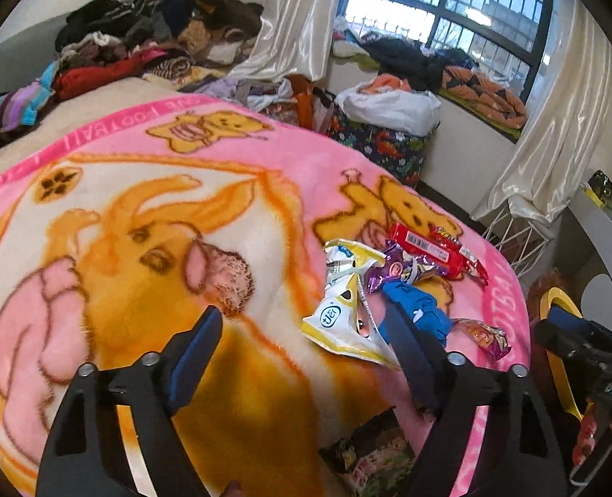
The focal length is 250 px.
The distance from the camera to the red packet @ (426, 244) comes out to two hundred forty-four millimetres.
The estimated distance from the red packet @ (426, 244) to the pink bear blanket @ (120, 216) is three hundred twenty-one millimetres.
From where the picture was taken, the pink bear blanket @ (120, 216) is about one hundred ninety-eight millimetres away.
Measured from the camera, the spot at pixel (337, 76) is one thousand three hundred sixty-eight millimetres away.
